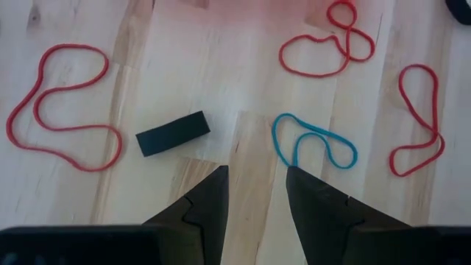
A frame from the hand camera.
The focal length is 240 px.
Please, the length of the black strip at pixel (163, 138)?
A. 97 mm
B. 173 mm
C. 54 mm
C
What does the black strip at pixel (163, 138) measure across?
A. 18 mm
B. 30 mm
A
